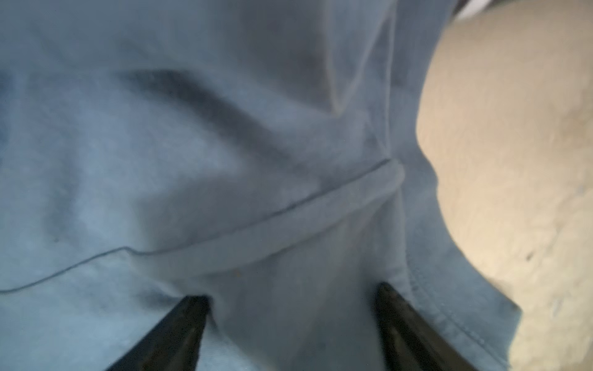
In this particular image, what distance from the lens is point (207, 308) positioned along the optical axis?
0.262 ft

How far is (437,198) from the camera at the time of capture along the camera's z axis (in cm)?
9.3

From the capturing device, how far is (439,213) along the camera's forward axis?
0.308 ft

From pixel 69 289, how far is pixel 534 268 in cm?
20.0

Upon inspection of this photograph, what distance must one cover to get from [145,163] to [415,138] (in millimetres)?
108

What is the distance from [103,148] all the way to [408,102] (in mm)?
119

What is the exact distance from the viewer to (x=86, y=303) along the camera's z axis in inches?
3.19

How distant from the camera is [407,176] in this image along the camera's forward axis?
0.296 ft

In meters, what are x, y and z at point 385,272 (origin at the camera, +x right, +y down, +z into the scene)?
(0.039, 0.035, 0.088)

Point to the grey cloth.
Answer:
[192,161]

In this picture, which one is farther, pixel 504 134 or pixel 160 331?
pixel 504 134

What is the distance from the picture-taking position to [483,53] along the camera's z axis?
9.2 cm

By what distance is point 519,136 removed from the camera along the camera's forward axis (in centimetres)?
9.4

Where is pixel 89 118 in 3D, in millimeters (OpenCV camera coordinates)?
(-70, -21, 71)

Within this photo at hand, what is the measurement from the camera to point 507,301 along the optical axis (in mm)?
98

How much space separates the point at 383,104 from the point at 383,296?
2.84 inches

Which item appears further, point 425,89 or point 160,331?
point 425,89
